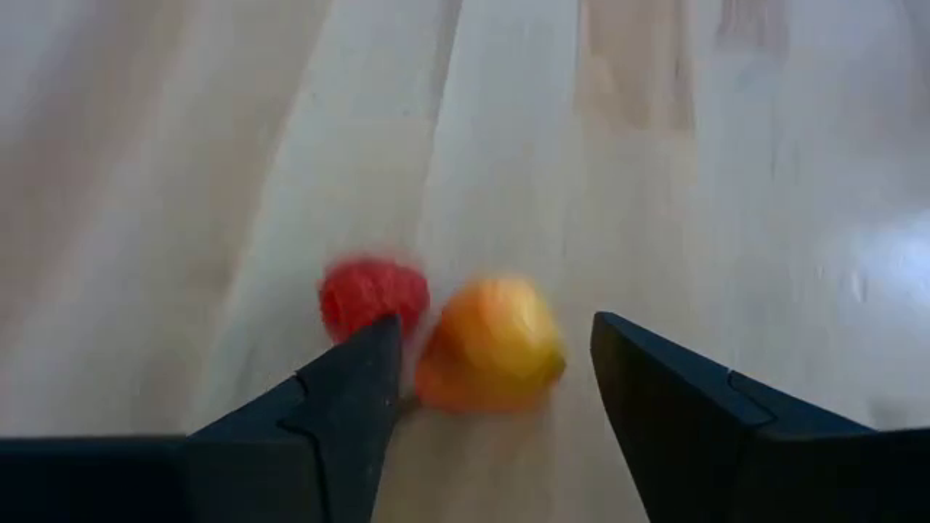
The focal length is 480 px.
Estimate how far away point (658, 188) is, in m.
0.148
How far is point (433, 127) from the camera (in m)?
0.149
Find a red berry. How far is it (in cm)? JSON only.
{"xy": [371, 297], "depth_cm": 10.8}
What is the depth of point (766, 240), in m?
0.144
